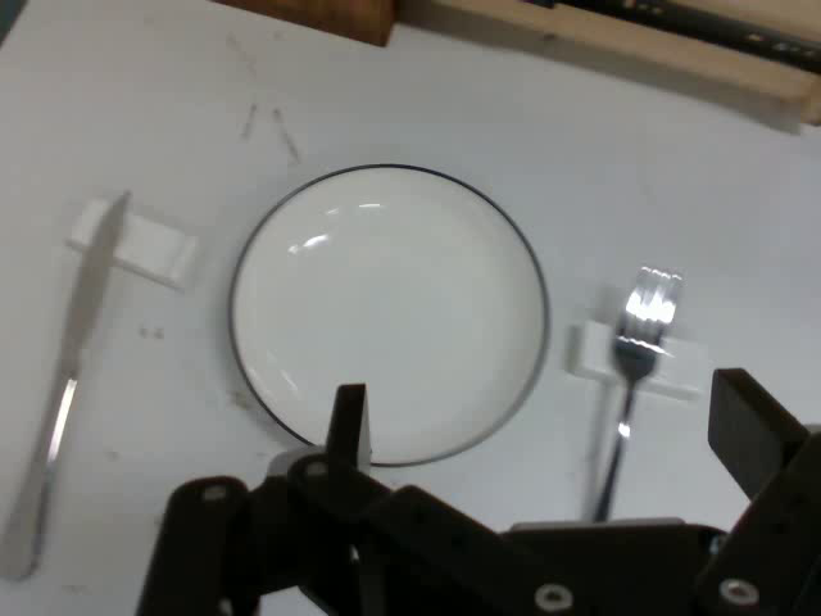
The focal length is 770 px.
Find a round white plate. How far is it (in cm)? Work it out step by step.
Location: (389, 315)
Edges: (231, 315), (548, 315)
Size in pixels = 548 - 231 = 317 px
Real size ≈ 18.4 cm
Depth = focal length · real size / size in pixels = 770 · 18.4 / 317 = 44.7 cm
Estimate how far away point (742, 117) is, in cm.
53.4
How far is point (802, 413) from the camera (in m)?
0.467
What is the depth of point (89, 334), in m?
0.461
